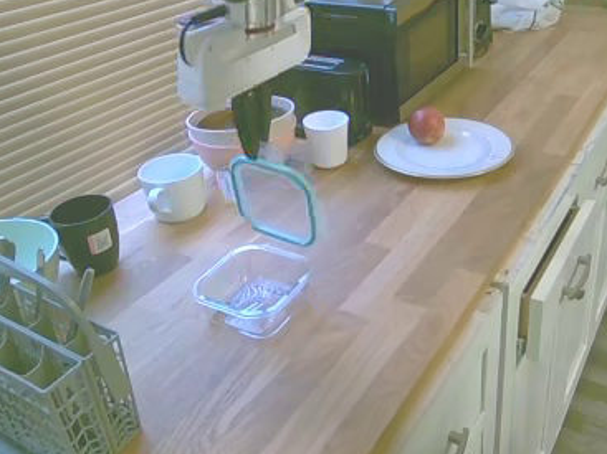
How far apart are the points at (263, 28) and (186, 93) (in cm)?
11.1
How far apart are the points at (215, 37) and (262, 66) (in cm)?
8.8
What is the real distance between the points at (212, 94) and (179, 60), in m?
0.05
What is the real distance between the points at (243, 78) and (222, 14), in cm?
7.5
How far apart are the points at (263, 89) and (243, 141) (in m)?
0.07
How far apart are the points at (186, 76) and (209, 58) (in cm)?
3.2
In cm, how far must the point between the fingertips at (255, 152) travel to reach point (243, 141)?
2.3
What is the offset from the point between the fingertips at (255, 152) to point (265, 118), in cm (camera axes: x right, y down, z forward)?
1.5, -4.2, -2.0
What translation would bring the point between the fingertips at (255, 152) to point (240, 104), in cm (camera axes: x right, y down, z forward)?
-1.0, -5.5, -5.0
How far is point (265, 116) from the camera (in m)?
0.79
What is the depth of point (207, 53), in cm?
66.3
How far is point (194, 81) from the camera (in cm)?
67.0
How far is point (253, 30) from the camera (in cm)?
70.7
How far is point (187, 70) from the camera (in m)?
0.67
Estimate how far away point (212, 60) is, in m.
0.67
